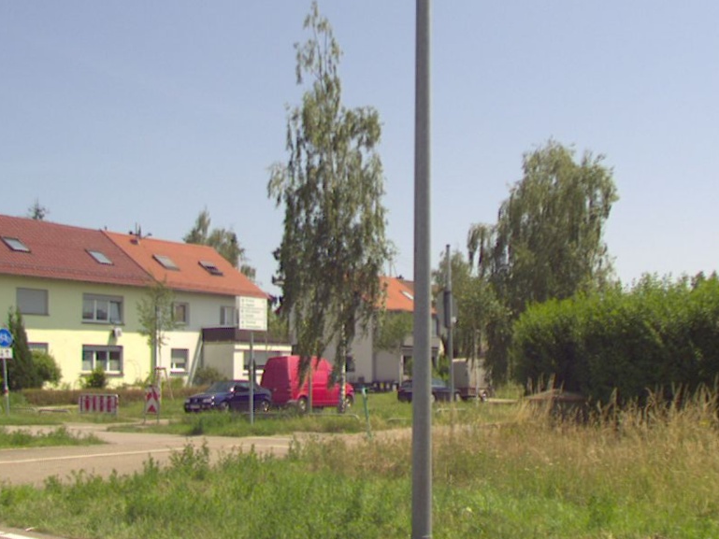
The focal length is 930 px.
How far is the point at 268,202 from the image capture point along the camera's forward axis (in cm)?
2769

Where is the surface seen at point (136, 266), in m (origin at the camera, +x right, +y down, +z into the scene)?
(-13.56, -0.16, 55.95)

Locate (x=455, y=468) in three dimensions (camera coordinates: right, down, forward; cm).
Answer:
(111, 227, 1085)

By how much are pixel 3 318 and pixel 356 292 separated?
84.9ft

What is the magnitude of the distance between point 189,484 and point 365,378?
206 feet

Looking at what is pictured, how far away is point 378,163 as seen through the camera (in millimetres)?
27454

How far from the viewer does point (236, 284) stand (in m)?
62.8

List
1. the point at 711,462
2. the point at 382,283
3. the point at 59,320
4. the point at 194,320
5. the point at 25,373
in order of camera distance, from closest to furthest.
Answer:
the point at 711,462 < the point at 382,283 < the point at 25,373 < the point at 59,320 < the point at 194,320

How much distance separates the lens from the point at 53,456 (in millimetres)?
16202

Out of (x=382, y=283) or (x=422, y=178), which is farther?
(x=382, y=283)

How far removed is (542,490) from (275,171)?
63.5 feet

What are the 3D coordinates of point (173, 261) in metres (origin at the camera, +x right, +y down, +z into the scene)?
(-12.20, -0.53, 60.49)

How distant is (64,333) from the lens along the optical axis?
48485 mm

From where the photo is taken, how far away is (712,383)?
1750 cm

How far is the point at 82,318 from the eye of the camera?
1973 inches

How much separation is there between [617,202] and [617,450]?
30441mm

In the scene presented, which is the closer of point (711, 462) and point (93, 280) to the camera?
point (711, 462)

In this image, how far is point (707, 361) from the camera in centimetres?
1767

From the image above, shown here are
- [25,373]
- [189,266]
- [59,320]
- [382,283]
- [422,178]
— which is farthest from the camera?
[189,266]

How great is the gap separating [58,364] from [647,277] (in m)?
35.3

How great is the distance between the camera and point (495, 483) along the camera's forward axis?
10.4 meters

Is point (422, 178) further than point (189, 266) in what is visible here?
No

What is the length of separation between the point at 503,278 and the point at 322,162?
17.8 m
